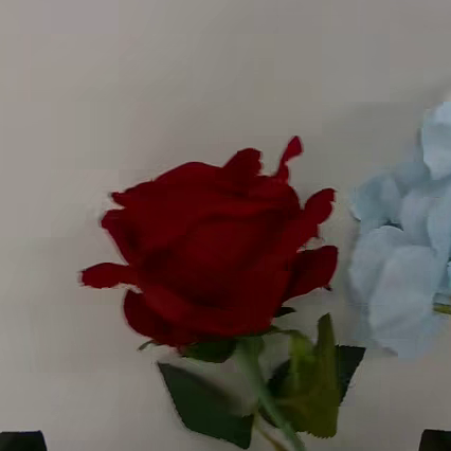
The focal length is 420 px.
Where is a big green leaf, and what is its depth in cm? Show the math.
Pixel: (199, 404)
Endpoints: (191, 428), (213, 385)
Size in pixels = √((213 − 191)² + (428 − 385)²) = 48 px
Physical size ≈ 2.5 cm
Distance from the camera = focal length × physical size ÷ size in pixels = 420 × 2.5 ÷ 48 = 21.9 cm
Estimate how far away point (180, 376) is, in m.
0.201
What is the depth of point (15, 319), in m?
0.187
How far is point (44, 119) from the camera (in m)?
0.177
